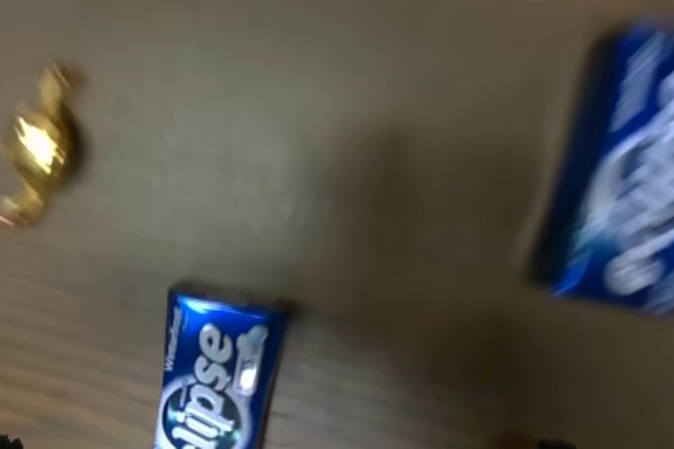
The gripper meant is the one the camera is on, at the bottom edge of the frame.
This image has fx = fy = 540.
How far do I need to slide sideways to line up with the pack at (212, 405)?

My estimate is 3.6 cm left.

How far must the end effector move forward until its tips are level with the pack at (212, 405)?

About 8.6 cm, forward only.

